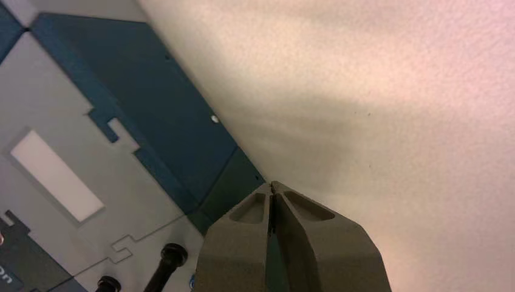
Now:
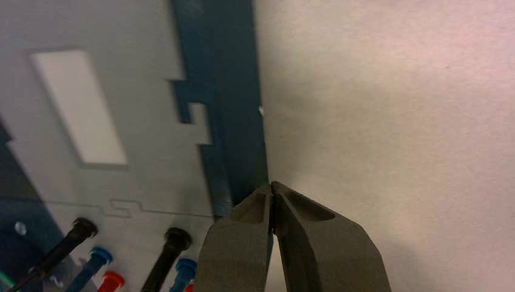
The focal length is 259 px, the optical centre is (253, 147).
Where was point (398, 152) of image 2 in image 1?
hidden
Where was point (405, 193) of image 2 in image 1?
hidden
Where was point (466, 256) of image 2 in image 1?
out of view
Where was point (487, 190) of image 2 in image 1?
[423, 255]
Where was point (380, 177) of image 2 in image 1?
hidden
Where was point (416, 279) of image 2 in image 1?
out of view
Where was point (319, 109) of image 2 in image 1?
hidden
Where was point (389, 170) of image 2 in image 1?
hidden
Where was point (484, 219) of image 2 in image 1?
[425, 279]
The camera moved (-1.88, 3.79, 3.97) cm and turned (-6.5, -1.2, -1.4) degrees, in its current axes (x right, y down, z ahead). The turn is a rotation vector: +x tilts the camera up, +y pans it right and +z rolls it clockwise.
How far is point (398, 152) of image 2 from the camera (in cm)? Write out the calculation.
In image 1: hidden, so can't triangulate
Estimated depth ≈ 17.5 cm
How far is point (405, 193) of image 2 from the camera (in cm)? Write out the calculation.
In image 1: hidden, so can't triangulate
Estimated depth ≈ 18.8 cm
